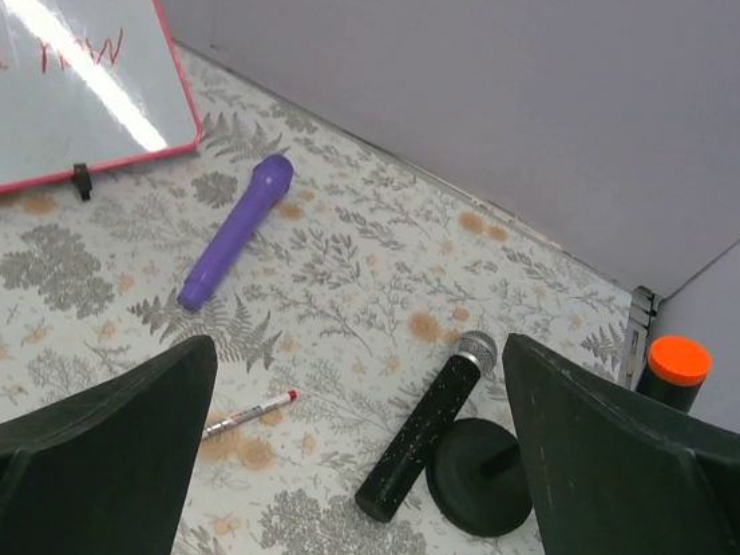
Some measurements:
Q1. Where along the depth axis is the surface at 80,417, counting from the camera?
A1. 87 mm

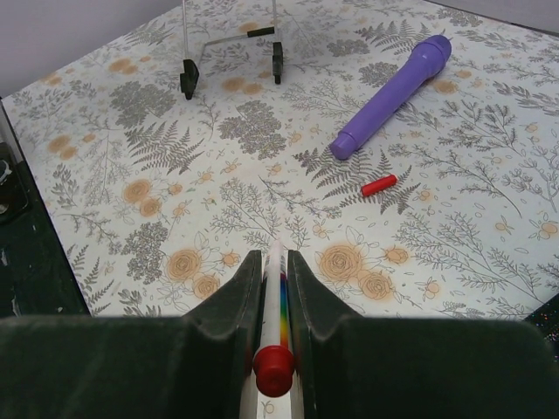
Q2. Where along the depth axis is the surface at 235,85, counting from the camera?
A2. 556 mm

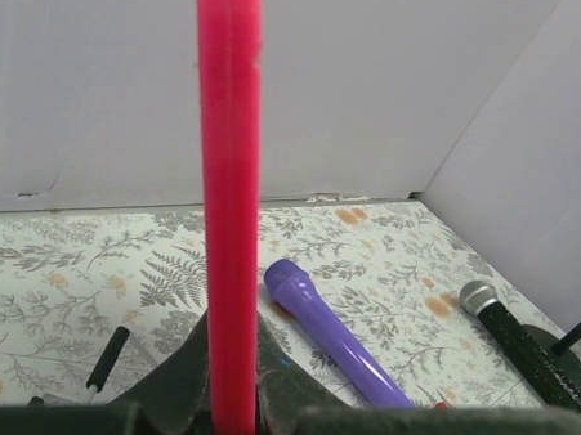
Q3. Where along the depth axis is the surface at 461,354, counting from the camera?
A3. 661 mm

